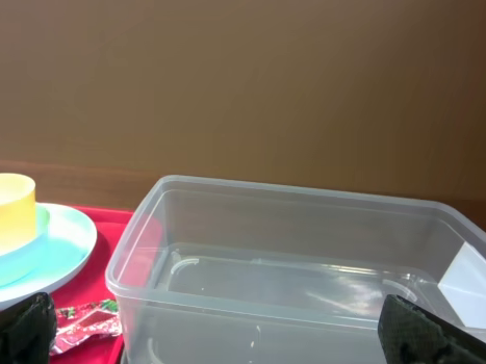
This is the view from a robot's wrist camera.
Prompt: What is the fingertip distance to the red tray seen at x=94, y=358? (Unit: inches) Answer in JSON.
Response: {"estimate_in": 9.0}

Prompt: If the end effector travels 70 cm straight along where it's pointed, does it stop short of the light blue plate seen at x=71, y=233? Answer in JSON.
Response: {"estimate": false}

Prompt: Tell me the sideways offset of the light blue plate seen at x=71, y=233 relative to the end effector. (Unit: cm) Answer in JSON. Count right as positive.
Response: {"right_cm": -18.3}

